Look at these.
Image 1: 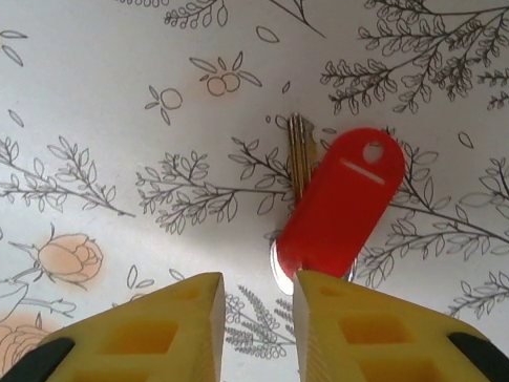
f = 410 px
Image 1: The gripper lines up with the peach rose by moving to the left.
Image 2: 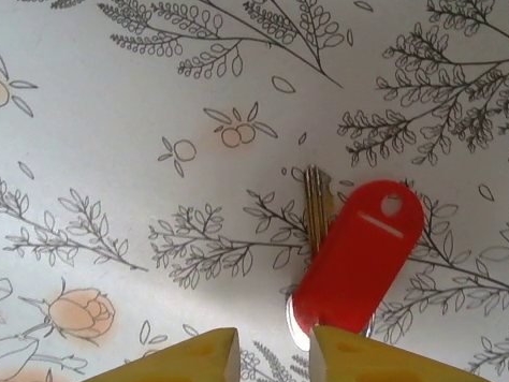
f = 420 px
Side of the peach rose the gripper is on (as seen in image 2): right
